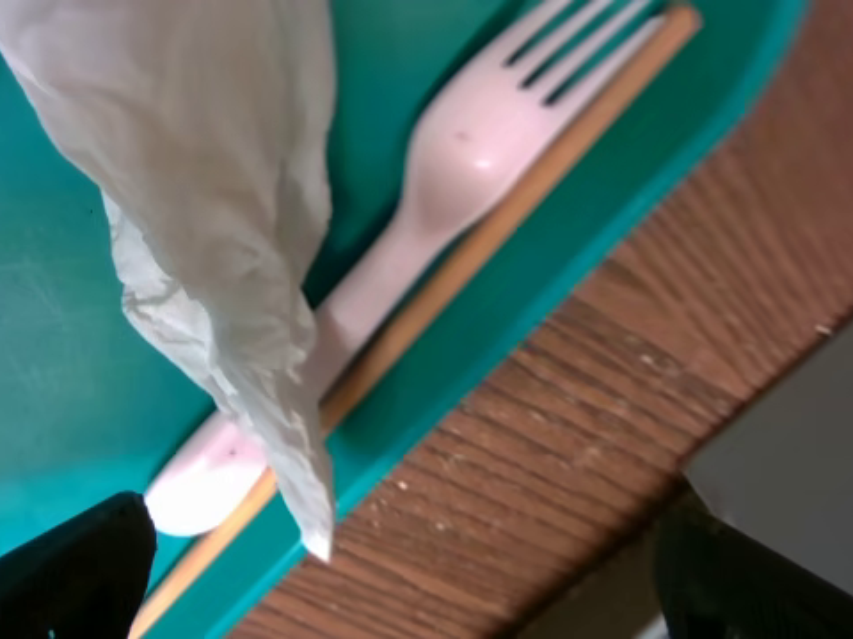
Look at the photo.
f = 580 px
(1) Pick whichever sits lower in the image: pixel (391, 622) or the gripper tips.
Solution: pixel (391, 622)
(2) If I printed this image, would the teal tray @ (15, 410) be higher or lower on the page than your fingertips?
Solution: higher
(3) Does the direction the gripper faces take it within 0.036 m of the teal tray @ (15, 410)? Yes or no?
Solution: no
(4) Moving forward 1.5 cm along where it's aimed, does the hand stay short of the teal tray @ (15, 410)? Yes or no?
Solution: yes
